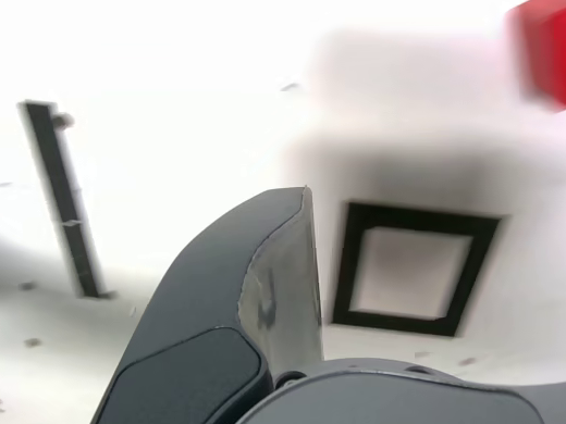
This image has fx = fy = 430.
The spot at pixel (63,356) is 0 millimeters above the table.
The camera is 226 millimeters above the table.
